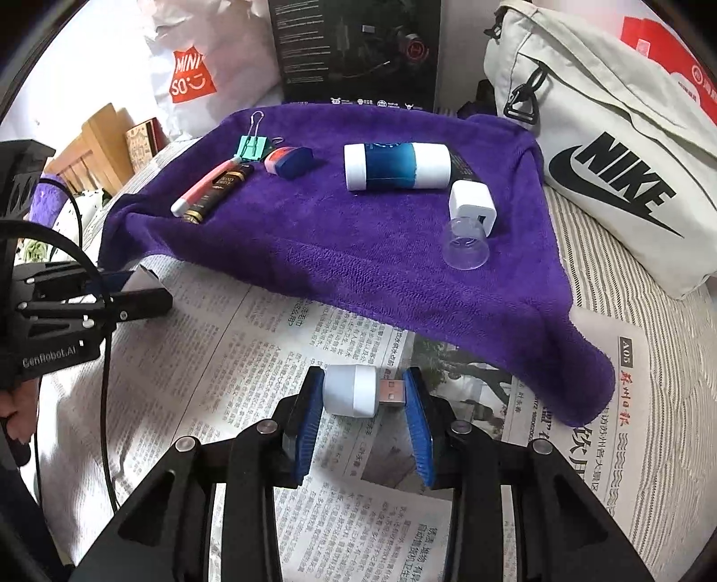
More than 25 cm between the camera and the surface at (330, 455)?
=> No.
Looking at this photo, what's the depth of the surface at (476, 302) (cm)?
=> 10.6 cm.
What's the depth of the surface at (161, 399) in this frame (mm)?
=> 122 mm.
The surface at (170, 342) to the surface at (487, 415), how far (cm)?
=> 18.6 cm.
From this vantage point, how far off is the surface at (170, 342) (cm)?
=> 14.1 cm.
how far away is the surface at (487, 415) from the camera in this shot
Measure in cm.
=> 11.6 cm.
